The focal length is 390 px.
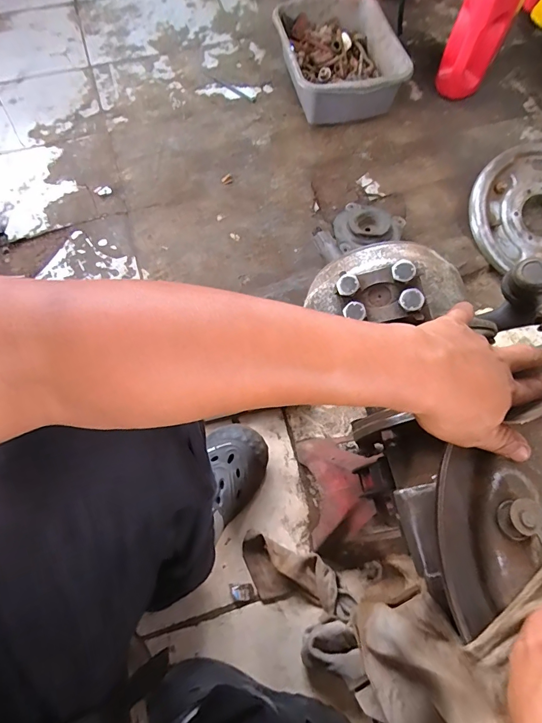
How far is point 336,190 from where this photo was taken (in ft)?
2.685

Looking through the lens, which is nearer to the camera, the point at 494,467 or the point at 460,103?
the point at 494,467

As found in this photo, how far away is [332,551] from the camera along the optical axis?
61.1cm

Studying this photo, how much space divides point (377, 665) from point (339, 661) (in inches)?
6.18

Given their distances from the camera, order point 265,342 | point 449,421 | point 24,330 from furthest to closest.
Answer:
point 449,421
point 265,342
point 24,330

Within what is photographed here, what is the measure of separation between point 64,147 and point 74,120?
0.209 ft

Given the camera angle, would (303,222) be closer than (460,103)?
Yes

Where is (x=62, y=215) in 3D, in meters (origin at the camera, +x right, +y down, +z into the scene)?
(-0.417, -0.296, 0.790)

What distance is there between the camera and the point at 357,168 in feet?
2.714

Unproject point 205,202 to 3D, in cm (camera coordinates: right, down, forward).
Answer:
(-13.5, -33.2, 81.1)

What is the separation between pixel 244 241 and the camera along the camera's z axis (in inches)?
30.74

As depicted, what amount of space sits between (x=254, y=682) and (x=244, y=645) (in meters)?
0.046

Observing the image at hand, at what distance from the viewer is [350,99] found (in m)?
0.788

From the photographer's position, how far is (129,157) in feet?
2.748

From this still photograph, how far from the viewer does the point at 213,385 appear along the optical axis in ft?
0.662

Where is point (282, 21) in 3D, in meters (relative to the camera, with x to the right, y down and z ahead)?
(0.025, -0.718, 0.801)

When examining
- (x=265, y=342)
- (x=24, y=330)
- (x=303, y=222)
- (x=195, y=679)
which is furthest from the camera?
(x=303, y=222)

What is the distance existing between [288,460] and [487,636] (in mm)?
425

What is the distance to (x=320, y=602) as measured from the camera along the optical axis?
1.911 feet

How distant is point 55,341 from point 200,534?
36.2 centimetres

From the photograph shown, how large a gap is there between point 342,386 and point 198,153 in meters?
0.804

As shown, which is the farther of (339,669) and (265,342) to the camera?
(339,669)

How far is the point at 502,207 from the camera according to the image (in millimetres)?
745
